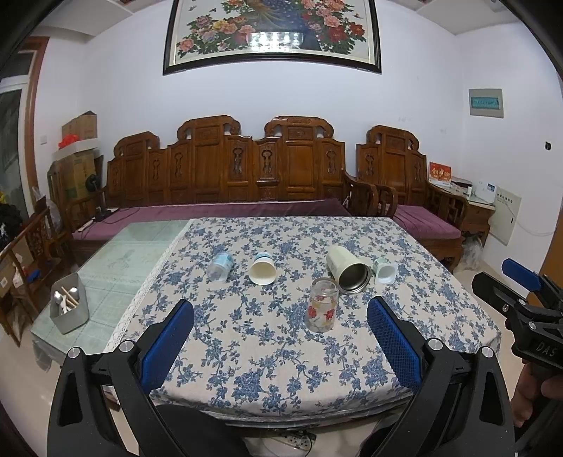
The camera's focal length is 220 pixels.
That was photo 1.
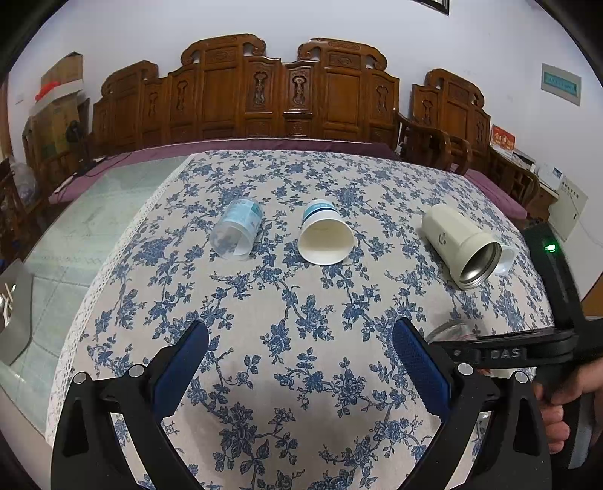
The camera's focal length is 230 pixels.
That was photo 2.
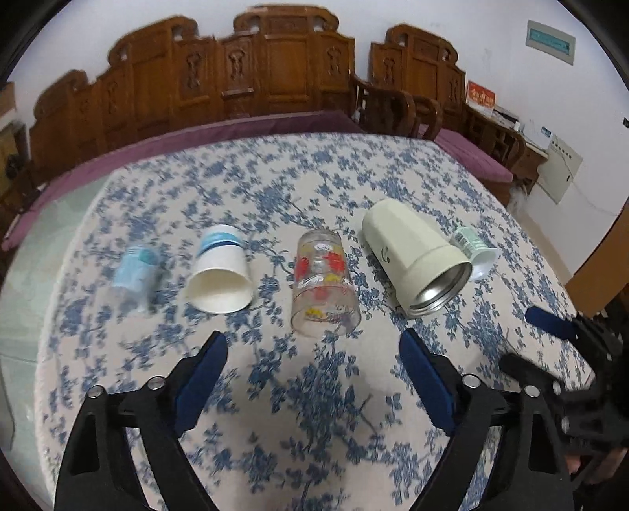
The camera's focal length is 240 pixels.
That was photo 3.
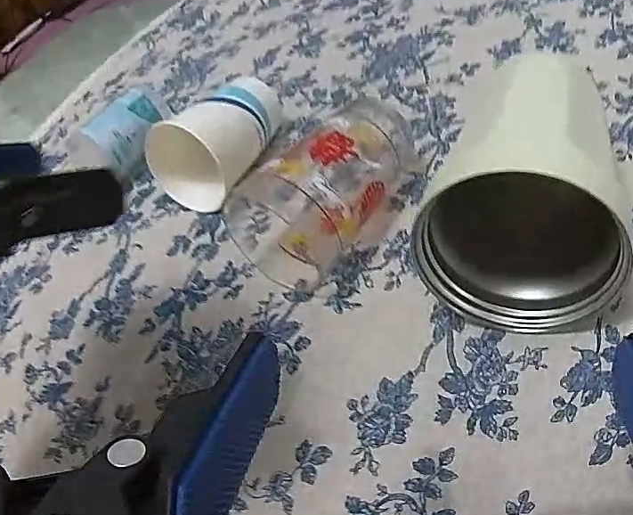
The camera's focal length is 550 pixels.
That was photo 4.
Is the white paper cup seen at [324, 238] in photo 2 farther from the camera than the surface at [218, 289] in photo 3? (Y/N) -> Y
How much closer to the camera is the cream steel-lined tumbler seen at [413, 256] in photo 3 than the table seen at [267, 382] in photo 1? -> 85 mm
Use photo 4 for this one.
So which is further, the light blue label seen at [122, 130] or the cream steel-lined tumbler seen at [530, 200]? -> The light blue label
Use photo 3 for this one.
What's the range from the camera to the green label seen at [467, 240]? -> 290 mm
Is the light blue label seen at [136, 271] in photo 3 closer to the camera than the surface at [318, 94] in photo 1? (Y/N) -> Y
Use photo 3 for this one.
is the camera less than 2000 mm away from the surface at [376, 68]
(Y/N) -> Y
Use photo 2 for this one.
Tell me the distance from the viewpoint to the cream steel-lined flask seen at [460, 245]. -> 264 mm
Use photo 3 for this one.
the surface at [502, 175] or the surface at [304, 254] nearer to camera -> The surface at [304, 254]
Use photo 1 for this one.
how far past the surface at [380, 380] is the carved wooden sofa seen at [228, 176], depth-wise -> 1259 mm
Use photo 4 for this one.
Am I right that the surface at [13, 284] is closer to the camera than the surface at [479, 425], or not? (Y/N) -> N
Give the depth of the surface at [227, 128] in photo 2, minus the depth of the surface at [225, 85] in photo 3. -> 273 mm
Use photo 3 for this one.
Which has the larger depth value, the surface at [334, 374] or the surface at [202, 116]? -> The surface at [202, 116]
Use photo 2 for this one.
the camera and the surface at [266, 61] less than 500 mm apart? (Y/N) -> N
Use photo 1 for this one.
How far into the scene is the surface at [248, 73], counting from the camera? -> 1300 mm
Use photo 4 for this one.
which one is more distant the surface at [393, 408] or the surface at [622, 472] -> The surface at [393, 408]
